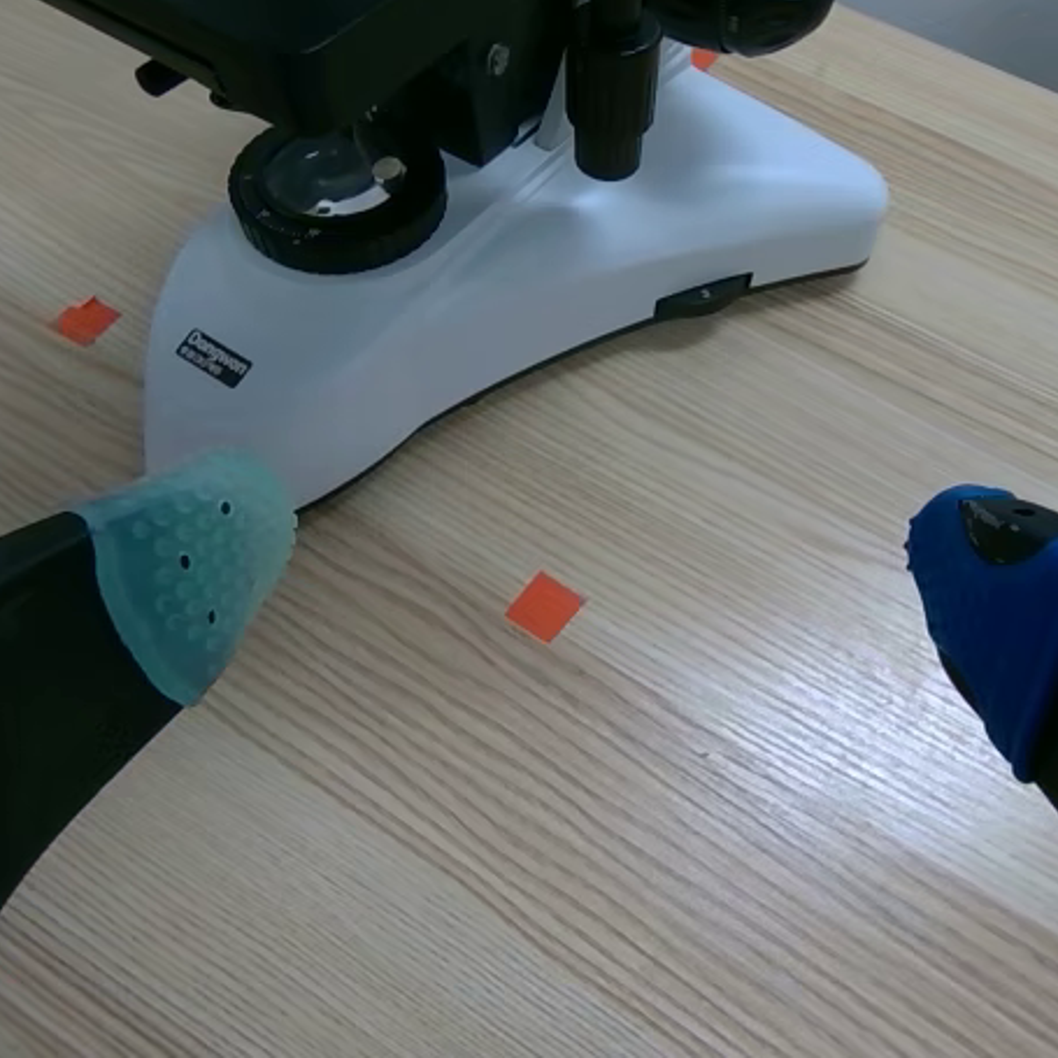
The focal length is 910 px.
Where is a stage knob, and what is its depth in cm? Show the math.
Position in the image: (612, 82)
Endpoints: (566, 56), (656, 64)
Span in the image = sqrt((656 - 566)^2 + (64 - 56)^2) = 90 px
Actual span ≈ 2.6 cm
Distance = focal length * actual span / span in the image = 910 * 2.6 / 90 = 26.3 cm
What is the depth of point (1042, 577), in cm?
9.6
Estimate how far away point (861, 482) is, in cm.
34.0
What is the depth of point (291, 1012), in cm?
23.7
